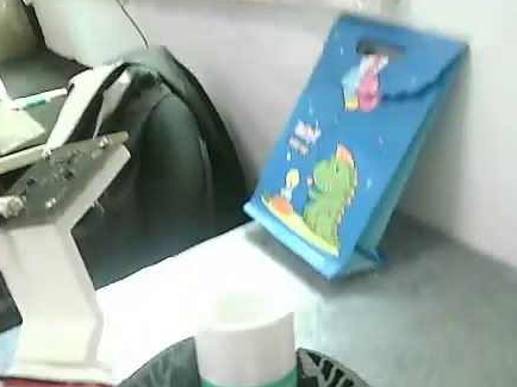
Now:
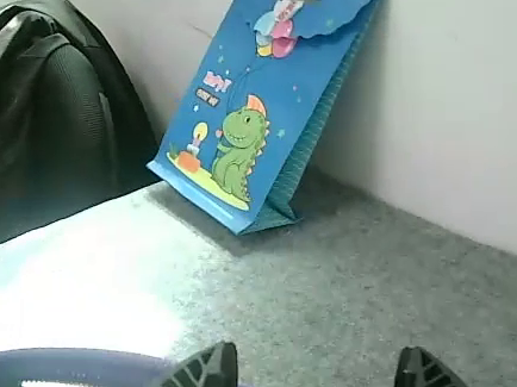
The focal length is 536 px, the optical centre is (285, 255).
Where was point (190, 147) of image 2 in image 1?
[283, 192]
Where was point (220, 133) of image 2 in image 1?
[312, 181]
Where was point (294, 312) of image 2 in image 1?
[381, 356]
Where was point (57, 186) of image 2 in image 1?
[160, 221]
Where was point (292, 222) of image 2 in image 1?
[379, 266]
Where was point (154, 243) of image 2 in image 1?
[251, 284]
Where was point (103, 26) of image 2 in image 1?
[198, 71]
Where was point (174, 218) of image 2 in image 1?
[268, 259]
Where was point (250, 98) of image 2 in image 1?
[339, 148]
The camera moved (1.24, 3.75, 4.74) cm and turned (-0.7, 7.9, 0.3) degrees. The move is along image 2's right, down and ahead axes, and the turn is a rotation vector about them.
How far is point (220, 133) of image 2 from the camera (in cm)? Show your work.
Match in image 1: (312, 181)
Lens distortion: small
With the camera's turn undone = (312, 181) rotated by (0.7, -7.9, -0.3) degrees = (238, 174)
Disparity in y = 174 − 133 = 41 px
Pixels from centre = 174 − 255 = -81 px
Depth = (focal length × move down − pixels from centre × move ahead) / disparity = (536 × 3.75 − (-81) × 4.74) / 41 = (2010 − (-383.94)) / 41 = 2393.94 / 41 = 58.4 cm
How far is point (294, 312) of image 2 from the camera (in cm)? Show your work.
Match in image 1: (381, 356)
Lens distortion: small
With the camera's turn undone = (381, 356) rotated by (0.7, -7.9, -0.3) degrees = (306, 347)
Disparity in y = 347 − 312 = 35 px
Pixels from centre = 347 − 255 = 92 px
Depth = (focal length × move down − pixels from centre × move ahead) / disparity = (536 × 3.75 − 92 × 4.74) / 35 = (2010 − 436.08) / 35 = 1573.92 / 35 = 45.0 cm
